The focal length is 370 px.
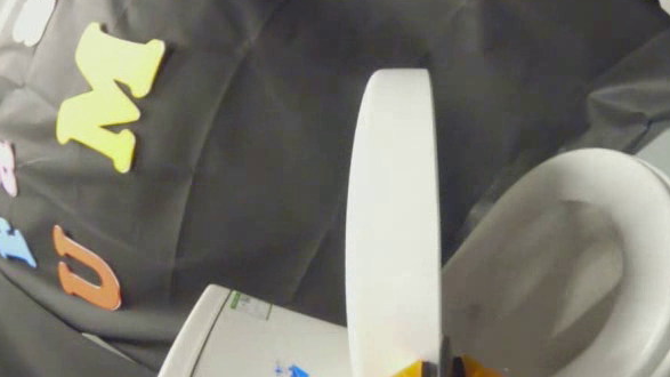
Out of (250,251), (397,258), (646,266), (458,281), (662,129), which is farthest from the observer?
(250,251)

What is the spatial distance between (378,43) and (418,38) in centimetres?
10.3

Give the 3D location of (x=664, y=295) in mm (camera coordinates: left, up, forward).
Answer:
(-209, -78, 157)

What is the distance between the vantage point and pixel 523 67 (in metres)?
0.85

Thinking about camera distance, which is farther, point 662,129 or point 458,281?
point 662,129

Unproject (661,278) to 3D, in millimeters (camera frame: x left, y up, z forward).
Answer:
(-214, -67, 167)

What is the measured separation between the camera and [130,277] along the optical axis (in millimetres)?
1164

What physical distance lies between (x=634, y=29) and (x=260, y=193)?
1110 millimetres

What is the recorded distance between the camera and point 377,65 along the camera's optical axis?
891 millimetres

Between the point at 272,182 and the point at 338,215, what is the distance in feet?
0.71

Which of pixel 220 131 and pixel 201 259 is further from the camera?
pixel 201 259

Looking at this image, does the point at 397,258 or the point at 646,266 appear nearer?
the point at 397,258

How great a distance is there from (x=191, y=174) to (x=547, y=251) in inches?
36.75

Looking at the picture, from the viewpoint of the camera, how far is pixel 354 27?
85.3 cm

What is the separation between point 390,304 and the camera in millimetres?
135

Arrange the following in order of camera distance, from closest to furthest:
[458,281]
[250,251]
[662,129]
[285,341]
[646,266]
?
[646,266] → [458,281] → [285,341] → [662,129] → [250,251]

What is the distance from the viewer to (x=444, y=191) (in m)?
1.02

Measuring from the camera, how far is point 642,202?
0.22 meters

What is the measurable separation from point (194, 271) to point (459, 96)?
3.314 ft

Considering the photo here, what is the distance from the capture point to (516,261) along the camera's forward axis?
1.260 feet

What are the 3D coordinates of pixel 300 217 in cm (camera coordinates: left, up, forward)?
(10.0, -9.3, 105.5)

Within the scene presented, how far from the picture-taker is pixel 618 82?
0.74m

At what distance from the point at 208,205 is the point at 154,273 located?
1.307 ft
